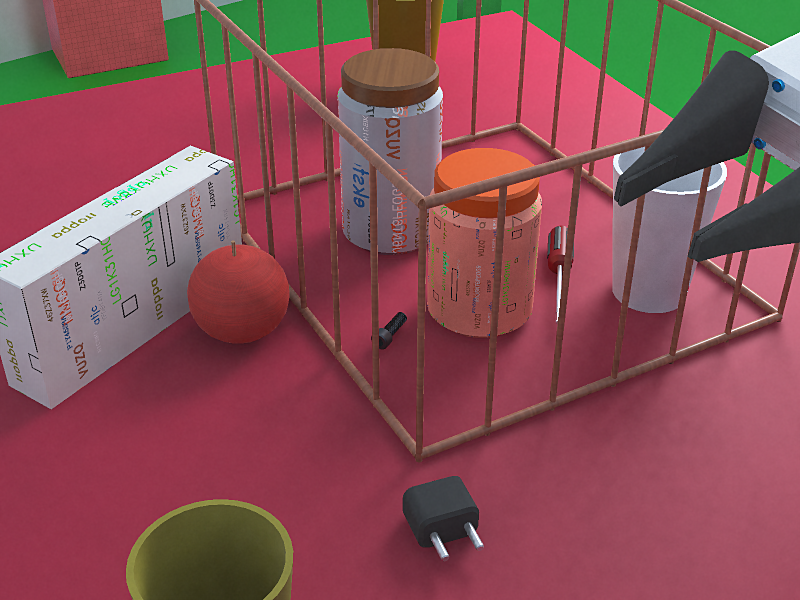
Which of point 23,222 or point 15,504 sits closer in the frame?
point 15,504

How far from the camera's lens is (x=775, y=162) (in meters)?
2.706

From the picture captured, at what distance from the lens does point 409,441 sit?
62.2cm

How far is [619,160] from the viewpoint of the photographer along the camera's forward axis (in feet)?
2.316

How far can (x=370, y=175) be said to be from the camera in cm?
56.1

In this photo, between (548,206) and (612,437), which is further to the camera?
(548,206)

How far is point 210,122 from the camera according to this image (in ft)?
2.610

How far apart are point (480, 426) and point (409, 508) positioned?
8.5 cm

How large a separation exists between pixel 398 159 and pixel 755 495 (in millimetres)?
313

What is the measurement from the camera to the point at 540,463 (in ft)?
2.026

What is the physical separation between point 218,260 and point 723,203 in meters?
0.404

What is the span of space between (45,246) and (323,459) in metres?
0.203

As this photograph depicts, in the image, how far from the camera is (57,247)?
2.076 feet

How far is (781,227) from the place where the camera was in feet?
1.229

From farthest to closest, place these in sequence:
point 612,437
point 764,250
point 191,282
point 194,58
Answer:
point 194,58
point 764,250
point 191,282
point 612,437

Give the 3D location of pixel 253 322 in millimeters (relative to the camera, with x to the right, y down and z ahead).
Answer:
(-91, 14, 675)

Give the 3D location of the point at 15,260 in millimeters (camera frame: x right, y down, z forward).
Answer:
(-219, -23, 622)
